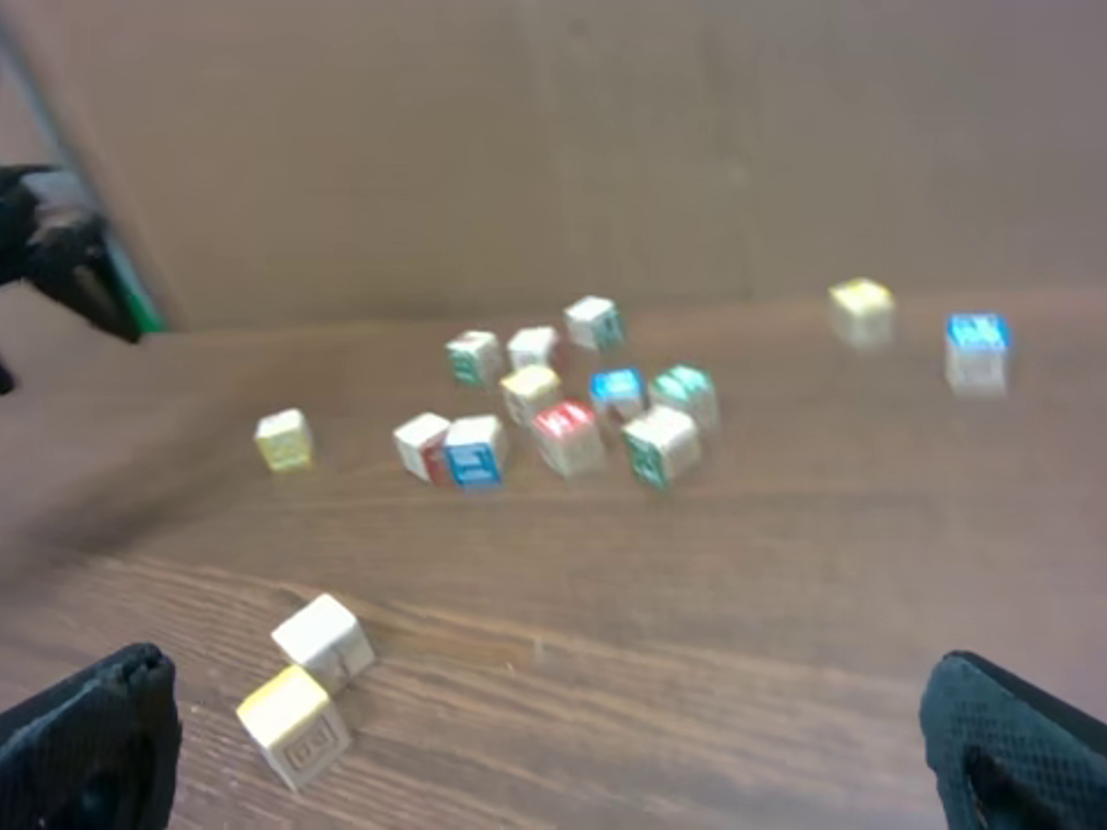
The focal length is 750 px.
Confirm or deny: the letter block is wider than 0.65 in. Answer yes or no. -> yes
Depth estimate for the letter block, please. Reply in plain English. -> The image puts the letter block at a depth of 17.8 in.
